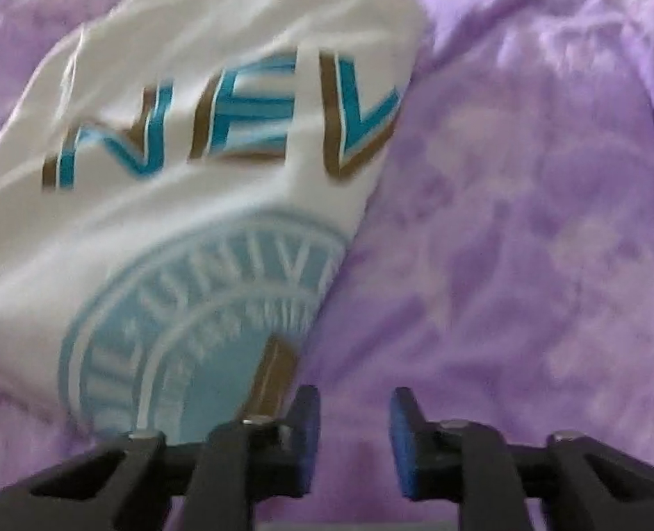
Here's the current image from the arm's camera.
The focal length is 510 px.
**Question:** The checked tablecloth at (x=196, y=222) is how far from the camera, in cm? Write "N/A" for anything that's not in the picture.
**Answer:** N/A

**Question:** Give a pixel on the wrinkled purple bedspread, and its distance along the optical axis in cm. Write "N/A" for anything that's not in the picture.
**Answer:** (x=641, y=157), 27.0 cm

**Question:** How far is the white T-shirt at (x=196, y=198) from me, looking through this camera, in cm? Write "N/A" for anything that's not in the picture.
**Answer:** Around 23.8 cm

